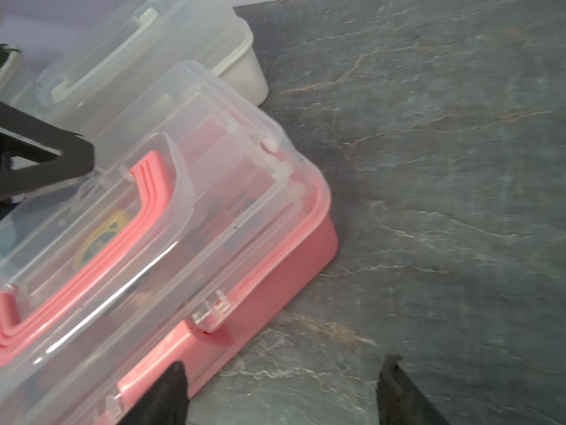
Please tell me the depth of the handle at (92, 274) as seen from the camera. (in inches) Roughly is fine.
5 inches

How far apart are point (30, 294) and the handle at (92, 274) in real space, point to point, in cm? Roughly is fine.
6 centimeters

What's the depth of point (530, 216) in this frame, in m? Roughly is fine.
0.19 meters

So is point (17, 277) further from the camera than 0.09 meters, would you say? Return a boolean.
true

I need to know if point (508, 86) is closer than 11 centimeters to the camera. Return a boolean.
false

